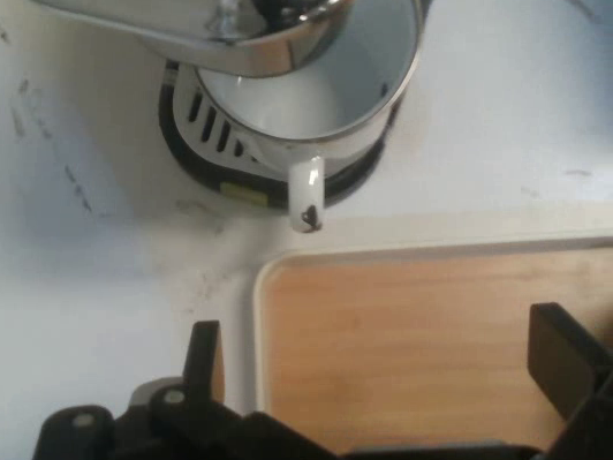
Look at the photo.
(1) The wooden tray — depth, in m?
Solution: 0.331 m
